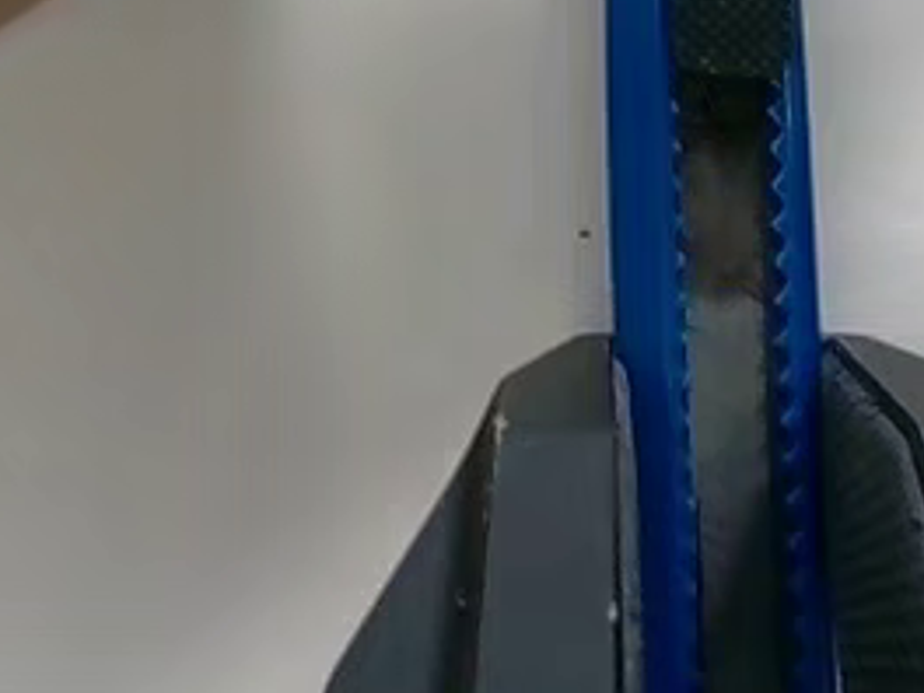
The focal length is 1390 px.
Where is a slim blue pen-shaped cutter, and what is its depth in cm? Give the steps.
Pixel: (719, 330)
Edge pixels: (612, 262), (815, 254)
Apparent span = √((815 − 612)² + (262 − 254)²) = 203 px
Physical span ≈ 1.5 cm
Depth = focal length × physical span ÷ apparent span = 1390 × 1.5 ÷ 203 = 10.3 cm
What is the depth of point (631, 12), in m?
0.102
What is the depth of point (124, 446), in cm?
11.1
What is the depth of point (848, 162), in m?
0.123
